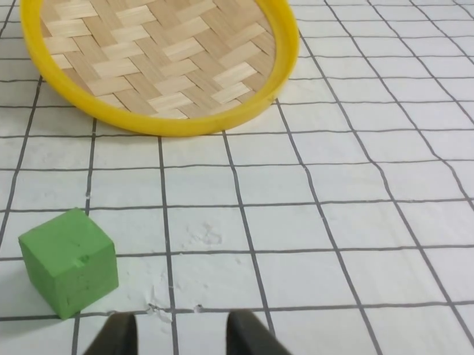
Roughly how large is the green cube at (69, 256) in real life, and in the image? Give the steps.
Actual size ≈ 4.7 cm
Edge pixels: (47, 221), (96, 300)
Size in the image = sqrt((96 - 47)^2 + (300 - 221)^2) = 93 px
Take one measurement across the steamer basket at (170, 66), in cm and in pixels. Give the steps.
Actual size ≈ 19.8 cm
Edge pixels: (37, 67), (292, 67)
Size in the image = 292 - 37 = 255 px
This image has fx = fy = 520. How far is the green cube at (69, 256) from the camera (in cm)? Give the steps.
Depth = focal length * actual size / size in the image = 520 * 4.7 / 93 = 26.3 cm
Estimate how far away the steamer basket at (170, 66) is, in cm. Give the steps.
Depth = focal length * actual size / size in the image = 520 * 19.8 / 255 = 40.4 cm
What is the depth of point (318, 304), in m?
0.269
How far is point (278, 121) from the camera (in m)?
0.397
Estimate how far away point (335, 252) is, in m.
0.296
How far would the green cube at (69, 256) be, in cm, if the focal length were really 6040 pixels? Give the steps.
Depth = focal length * actual size / size in the image = 6040 * 4.7 / 93 = 305.2 cm
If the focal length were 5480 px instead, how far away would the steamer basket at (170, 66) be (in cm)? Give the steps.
Depth = focal length * actual size / size in the image = 5480 * 19.8 / 255 = 425.5 cm
